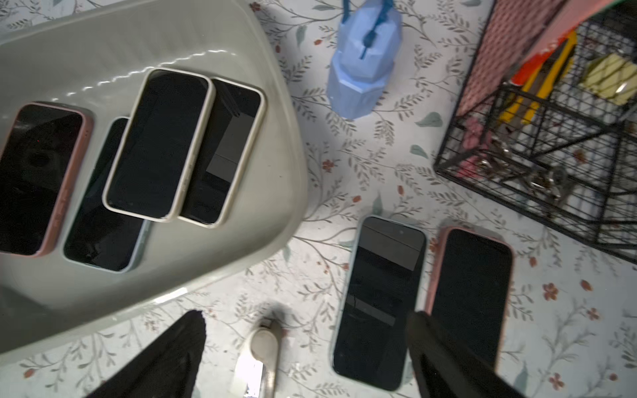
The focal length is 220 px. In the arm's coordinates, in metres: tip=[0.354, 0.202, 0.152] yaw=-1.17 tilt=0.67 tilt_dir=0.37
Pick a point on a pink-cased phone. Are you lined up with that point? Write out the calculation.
Pink-cased phone: pixel (448, 230)
Going straight down, the gripper lands at: (309, 278)
Offset right in the picture ≈ 0.148 m
Offset up in the picture ≈ 0.047 m
Picture right, in the arm's axes = (cos(yaw), sin(yaw)) = (cos(-1.17), sin(-1.17)) = (0.390, -0.921)
Picture up, in the arm's axes = (-sin(yaw), cos(yaw)) = (0.921, 0.390)
Move = offset right * picture right + offset up * picture up = 0.148 * (0.390, -0.921) + 0.047 * (0.921, 0.390) = (0.101, -0.118) m
Goal = tip + move = (0.354, 0.202) + (0.101, -0.118) = (0.455, 0.084) m
Distance to move = sqrt(0.101^2 + (-0.118)^2) = 0.155 m
Lined up (within 0.02 m)? 0.155 >= 0.02, so no
